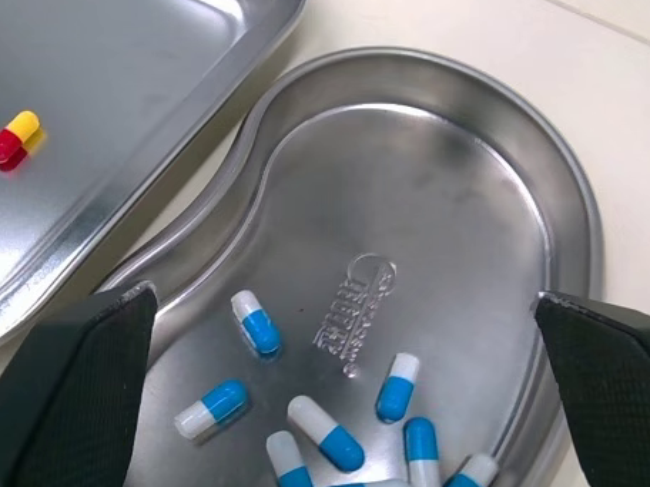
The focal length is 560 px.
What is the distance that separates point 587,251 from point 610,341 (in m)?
0.091

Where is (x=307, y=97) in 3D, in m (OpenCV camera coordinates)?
(-0.006, -0.049, 0.191)

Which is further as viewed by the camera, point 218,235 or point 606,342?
point 218,235

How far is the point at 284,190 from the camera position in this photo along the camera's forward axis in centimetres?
18.2

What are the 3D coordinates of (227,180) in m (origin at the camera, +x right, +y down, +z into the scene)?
(-0.029, -0.019, 0.166)

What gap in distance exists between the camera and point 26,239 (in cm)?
17.1

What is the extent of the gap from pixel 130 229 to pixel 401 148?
0.095 meters

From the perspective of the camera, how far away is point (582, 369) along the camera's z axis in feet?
0.287

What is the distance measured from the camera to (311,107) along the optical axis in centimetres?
19.3

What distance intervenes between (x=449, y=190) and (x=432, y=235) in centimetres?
1.9

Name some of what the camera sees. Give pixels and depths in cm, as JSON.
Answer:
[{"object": "blue-white capsules", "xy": [321, 435], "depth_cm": 14.4}]

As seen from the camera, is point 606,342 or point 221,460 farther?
point 221,460

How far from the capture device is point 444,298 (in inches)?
6.72

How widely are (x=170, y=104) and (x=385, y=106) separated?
78 mm

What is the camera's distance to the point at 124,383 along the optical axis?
8.2 centimetres

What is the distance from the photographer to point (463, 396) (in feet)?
0.502

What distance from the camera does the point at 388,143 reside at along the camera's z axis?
0.197 metres
